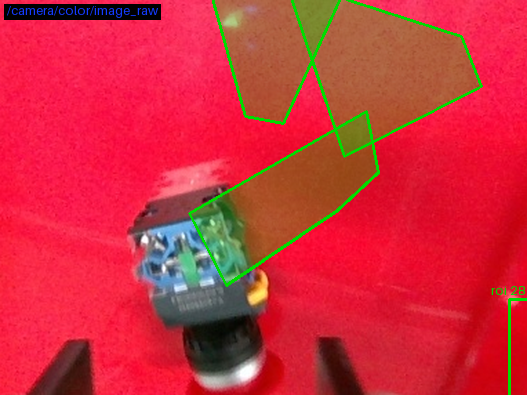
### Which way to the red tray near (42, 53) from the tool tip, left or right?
left

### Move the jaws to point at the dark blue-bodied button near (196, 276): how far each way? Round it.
left by 0 cm / up by 3 cm

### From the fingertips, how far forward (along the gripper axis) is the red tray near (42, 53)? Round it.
roughly 3 cm

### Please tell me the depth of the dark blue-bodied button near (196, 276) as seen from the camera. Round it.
roughly 18 cm

